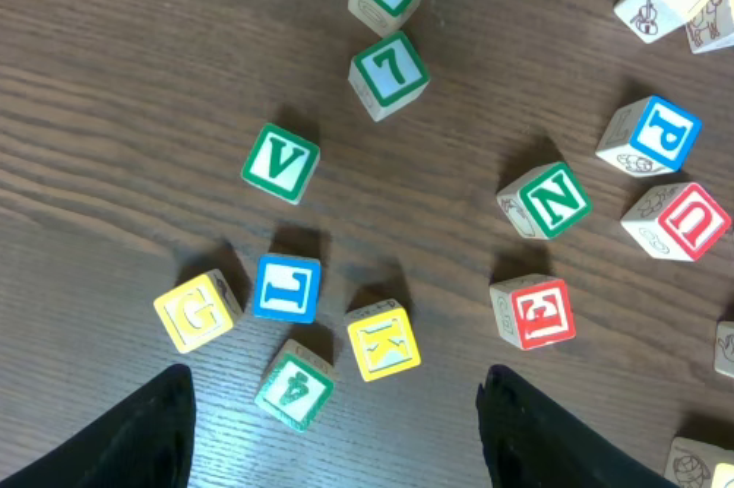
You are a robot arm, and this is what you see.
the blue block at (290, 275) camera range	232 millimeters
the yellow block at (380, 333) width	29 millimeters
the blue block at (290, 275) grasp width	31 millimeters
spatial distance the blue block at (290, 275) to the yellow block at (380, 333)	53 millimeters
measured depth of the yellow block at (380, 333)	233 millimeters
